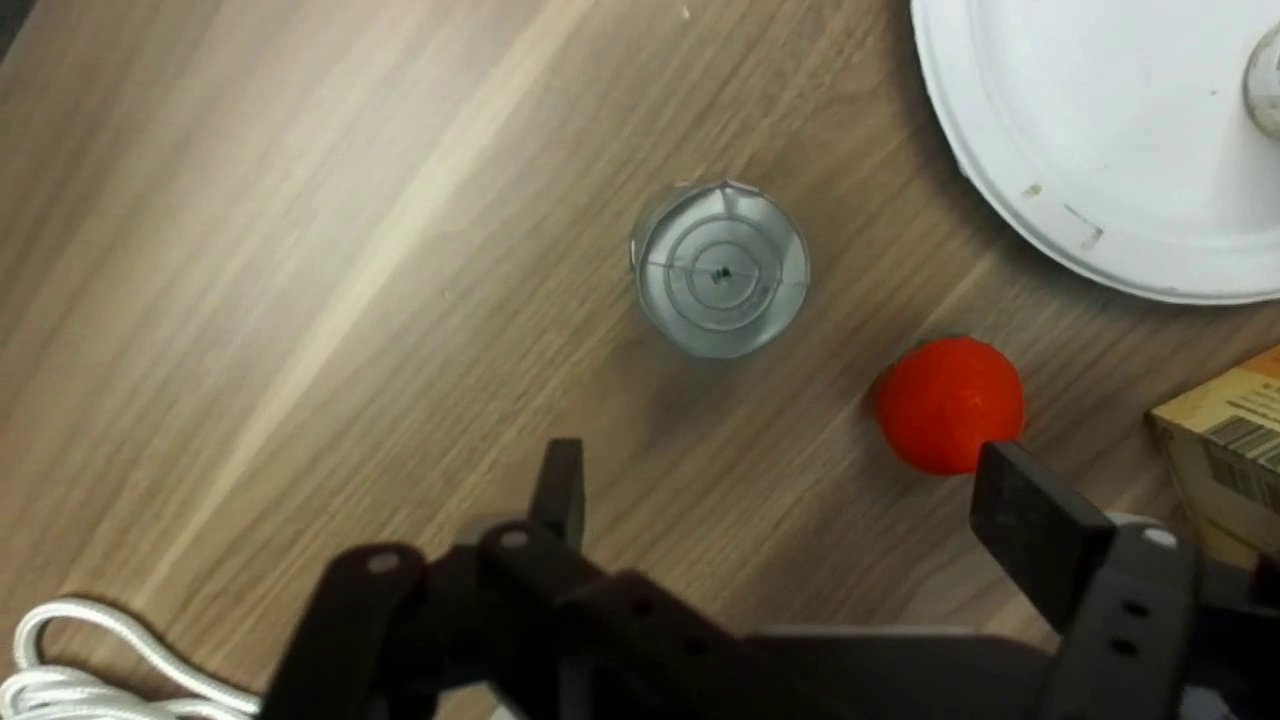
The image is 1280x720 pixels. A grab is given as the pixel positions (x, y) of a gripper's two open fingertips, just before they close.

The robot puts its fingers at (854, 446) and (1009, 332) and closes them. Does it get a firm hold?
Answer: Yes

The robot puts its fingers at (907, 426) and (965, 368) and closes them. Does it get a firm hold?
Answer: No

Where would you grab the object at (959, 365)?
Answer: [[886, 325], [965, 439]]

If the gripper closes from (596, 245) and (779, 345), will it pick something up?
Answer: Yes

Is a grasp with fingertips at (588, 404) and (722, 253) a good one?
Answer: No

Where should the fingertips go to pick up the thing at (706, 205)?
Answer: [[632, 339], [792, 178]]

